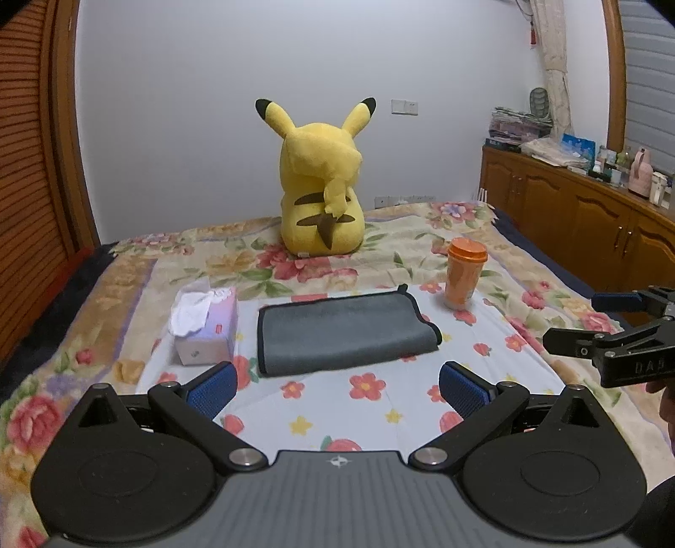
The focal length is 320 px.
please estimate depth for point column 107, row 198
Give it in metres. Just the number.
1.47
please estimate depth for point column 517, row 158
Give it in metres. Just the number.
1.51
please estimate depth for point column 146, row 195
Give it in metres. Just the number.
1.54
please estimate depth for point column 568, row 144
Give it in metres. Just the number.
1.32
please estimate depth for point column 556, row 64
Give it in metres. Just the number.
1.16
